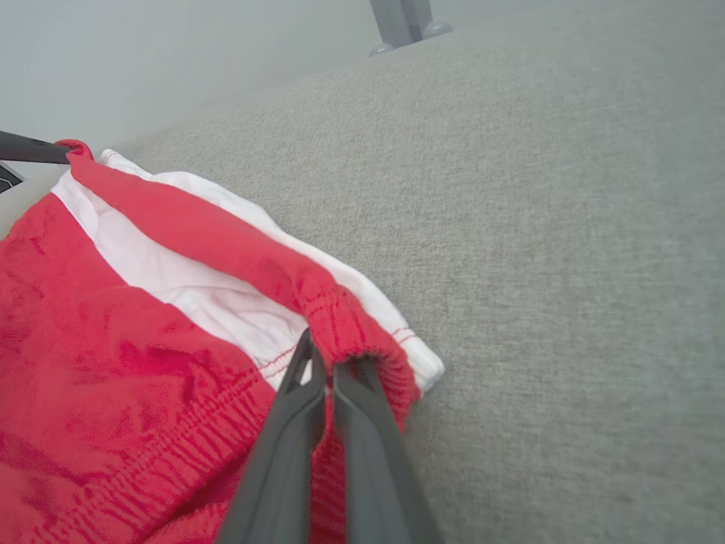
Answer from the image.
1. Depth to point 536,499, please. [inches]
Around 3.5 in.
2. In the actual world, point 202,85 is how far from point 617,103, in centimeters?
Straight line: 62.7 cm.
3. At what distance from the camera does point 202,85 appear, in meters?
The depth is 0.596 m.
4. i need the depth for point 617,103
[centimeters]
About 15.4 cm.
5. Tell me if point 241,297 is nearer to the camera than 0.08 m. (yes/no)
No
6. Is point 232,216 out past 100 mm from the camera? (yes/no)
Yes
